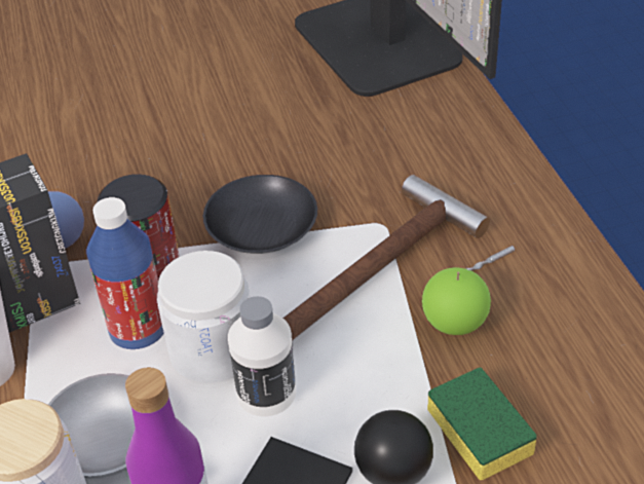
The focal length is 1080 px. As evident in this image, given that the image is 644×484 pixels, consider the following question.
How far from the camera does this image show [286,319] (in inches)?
43.86

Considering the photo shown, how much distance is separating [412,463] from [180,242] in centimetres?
42.7

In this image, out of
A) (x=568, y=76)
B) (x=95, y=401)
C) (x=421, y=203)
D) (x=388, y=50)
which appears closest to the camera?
(x=95, y=401)

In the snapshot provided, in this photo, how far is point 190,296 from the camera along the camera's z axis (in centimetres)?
102.8

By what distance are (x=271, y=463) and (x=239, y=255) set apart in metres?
0.288

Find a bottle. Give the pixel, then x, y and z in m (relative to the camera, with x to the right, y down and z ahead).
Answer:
[262, 359], at (-0.055, 0.108, 0.997)

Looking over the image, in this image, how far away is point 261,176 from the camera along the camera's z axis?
1277mm

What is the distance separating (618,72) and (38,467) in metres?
2.043

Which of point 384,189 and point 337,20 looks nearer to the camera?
point 384,189

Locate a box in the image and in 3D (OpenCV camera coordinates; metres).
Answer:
[13, 237], at (-0.306, -0.004, 1.075)

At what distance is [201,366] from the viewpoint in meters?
1.066

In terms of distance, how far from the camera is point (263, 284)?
118.6 centimetres

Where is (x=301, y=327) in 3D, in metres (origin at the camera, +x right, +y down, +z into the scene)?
(-0.021, 0.088, 1.116)

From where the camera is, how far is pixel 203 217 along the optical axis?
122.9 cm

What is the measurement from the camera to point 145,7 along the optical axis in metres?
1.604

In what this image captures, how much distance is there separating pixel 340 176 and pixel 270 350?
36.9 centimetres

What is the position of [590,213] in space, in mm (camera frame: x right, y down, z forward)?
(556, -60, 2229)

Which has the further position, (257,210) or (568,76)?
(568,76)

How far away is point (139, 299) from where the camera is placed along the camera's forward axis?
3.540 feet
